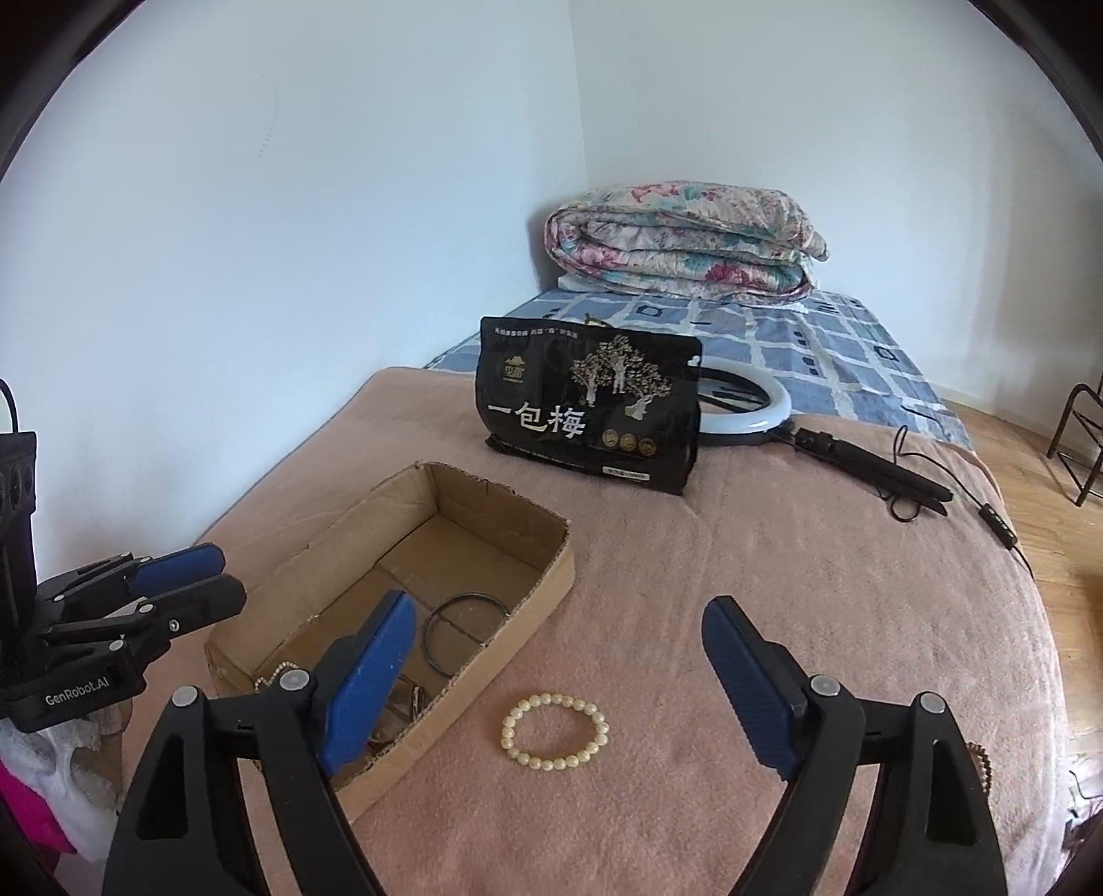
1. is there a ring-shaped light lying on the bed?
yes, behind the black bag
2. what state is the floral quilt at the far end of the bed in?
it's folded up into a thick bundle.
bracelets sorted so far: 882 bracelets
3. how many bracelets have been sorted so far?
882 bracelets have been sorted so far.
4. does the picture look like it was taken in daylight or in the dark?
in daylight
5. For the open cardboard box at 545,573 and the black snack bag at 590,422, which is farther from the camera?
The black snack bag.
